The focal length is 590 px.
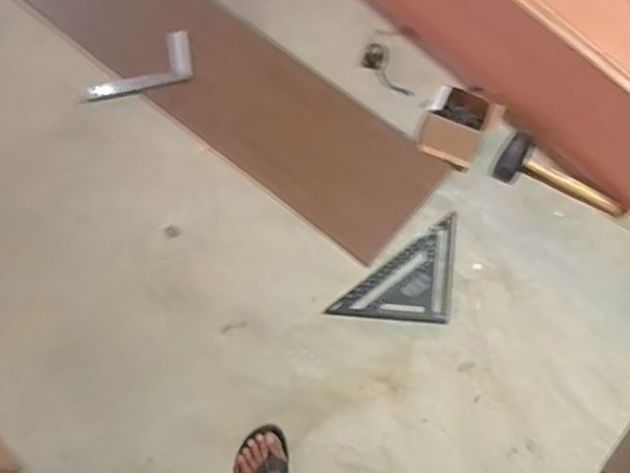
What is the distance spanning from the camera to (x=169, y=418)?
4.716ft

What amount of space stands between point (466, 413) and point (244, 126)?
1.001m

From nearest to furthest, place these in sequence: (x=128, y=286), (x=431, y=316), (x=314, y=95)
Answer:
(x=431, y=316)
(x=128, y=286)
(x=314, y=95)

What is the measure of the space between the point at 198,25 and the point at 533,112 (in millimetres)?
1062

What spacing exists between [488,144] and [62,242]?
1141 mm

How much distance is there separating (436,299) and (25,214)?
1102 mm

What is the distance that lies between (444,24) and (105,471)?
5.720 ft

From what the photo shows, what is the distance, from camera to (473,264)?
1480 millimetres

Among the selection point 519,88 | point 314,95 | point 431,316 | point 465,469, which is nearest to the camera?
point 465,469

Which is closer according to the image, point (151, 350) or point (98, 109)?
point (151, 350)

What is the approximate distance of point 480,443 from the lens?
129.2cm

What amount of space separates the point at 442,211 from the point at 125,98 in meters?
0.955

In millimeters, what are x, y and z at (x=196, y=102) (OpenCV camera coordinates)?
(-315, -363, 1818)

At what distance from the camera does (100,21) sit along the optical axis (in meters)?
1.850

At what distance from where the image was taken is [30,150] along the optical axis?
1827 millimetres

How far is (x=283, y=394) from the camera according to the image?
1.416m

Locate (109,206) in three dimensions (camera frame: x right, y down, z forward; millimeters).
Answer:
(-526, -66, 1707)

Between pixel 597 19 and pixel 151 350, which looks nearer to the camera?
pixel 597 19

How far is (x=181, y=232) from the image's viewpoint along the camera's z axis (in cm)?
160.1

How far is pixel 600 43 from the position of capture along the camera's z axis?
1.331 meters

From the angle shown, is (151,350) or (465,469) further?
(151,350)

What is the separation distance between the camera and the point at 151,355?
1.518m

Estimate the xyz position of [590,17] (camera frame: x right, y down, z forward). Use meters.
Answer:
(0.636, -0.498, 1.351)
